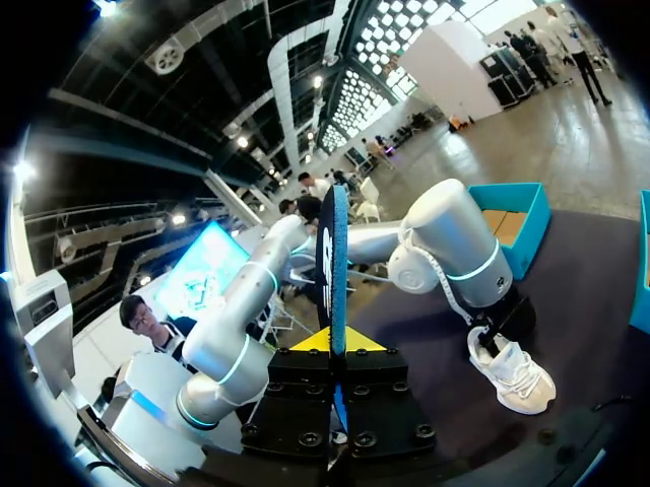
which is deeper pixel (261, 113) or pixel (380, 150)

pixel (380, 150)

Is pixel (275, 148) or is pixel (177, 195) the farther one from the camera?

pixel (275, 148)

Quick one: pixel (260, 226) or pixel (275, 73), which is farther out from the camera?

pixel (260, 226)

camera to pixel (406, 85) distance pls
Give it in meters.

5.33 m

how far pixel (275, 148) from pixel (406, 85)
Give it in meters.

5.21 m

